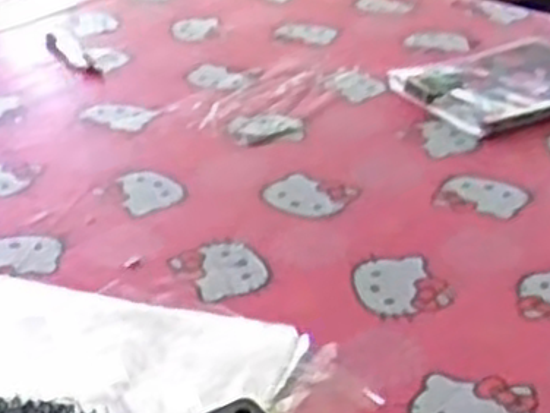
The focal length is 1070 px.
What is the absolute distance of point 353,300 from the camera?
828 millimetres

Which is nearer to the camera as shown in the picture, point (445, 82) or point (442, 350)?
point (442, 350)

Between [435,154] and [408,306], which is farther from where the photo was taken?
[435,154]

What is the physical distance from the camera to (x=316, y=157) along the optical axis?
1023 mm

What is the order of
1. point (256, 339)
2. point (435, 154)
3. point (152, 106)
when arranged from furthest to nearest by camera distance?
point (152, 106)
point (435, 154)
point (256, 339)

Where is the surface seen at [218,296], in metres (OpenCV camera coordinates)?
(-0.044, 0.070, 0.830)

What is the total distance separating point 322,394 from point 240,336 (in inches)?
3.16

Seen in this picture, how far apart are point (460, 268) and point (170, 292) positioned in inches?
9.05

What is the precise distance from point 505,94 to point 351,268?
37.7 cm

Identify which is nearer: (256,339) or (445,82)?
(256,339)

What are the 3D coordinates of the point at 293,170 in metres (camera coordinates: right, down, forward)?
(0.017, -0.033, 1.000)

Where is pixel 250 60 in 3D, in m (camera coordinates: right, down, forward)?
(-0.028, -0.166, 1.253)

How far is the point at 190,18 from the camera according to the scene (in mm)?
1370

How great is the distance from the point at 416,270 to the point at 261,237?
133 millimetres

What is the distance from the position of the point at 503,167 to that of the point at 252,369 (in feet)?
1.345

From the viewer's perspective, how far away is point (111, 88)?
1174 millimetres

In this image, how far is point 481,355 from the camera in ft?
2.476

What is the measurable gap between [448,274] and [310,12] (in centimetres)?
65.5

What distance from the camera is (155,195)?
959 millimetres

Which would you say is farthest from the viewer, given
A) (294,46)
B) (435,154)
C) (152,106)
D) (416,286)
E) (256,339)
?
(294,46)

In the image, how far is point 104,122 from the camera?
108.5 cm

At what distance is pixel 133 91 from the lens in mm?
1165

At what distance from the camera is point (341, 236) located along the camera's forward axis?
905 mm
